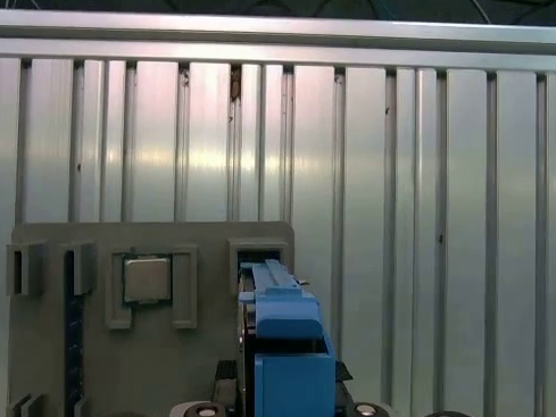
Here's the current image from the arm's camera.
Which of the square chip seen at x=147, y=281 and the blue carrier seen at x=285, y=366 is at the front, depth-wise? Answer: the blue carrier
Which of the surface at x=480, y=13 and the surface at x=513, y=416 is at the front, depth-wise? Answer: the surface at x=513, y=416
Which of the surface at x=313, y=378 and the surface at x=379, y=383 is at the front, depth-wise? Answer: the surface at x=313, y=378
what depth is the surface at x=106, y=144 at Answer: 13.2 inches
